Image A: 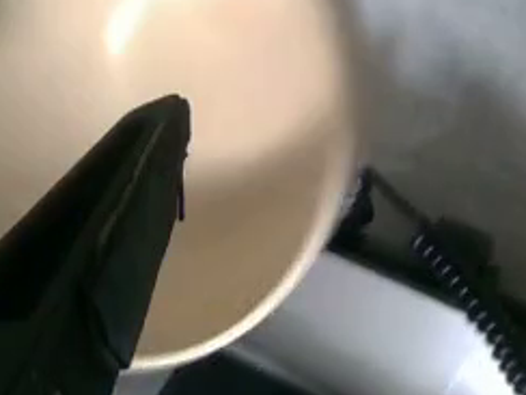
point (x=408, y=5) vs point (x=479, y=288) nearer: Point (x=479, y=288)
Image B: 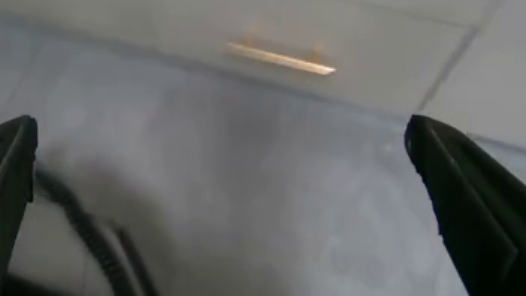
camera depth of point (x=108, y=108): 84.4 cm
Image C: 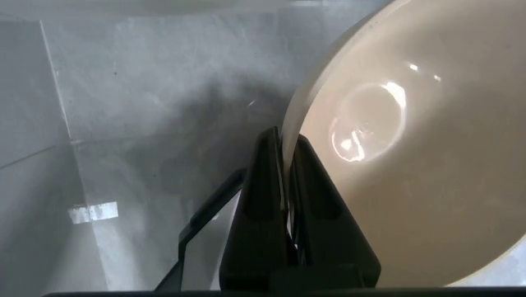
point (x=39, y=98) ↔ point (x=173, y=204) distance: 33.4 cm
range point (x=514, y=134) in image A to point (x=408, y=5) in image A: 16.2 cm
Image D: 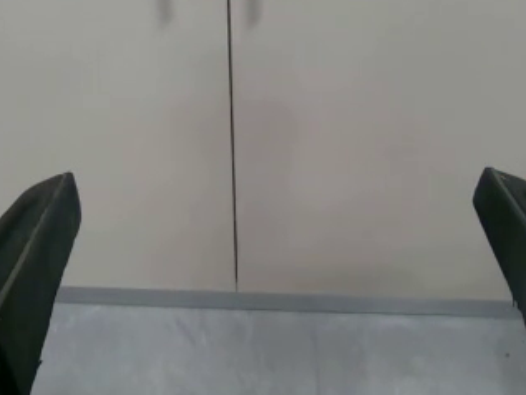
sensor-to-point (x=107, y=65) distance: 53.8 cm
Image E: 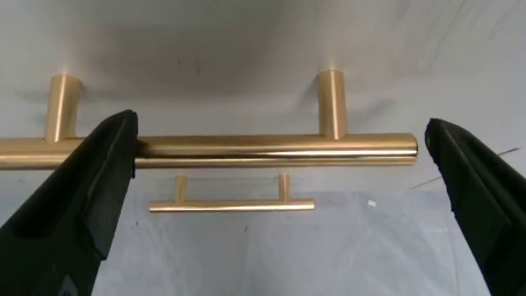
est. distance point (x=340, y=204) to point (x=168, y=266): 25.4 cm
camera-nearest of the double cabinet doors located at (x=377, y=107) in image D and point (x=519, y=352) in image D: The double cabinet doors located at (x=377, y=107) in image D
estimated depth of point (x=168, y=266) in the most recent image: 52.1 cm
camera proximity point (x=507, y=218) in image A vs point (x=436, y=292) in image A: Point (x=436, y=292) in image A
